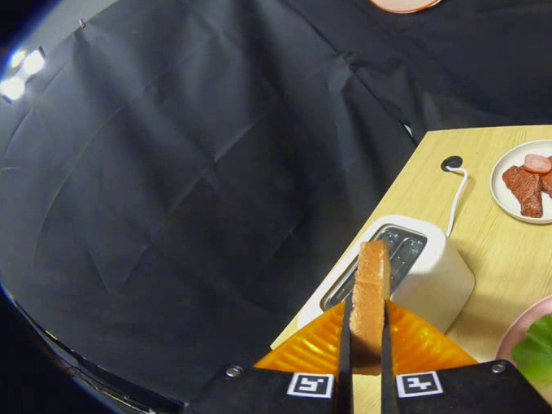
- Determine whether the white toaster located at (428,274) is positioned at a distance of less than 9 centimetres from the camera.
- No
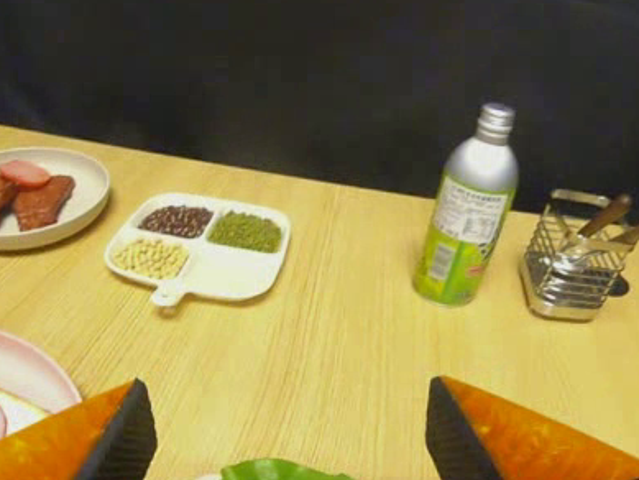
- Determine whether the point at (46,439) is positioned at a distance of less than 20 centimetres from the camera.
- Yes
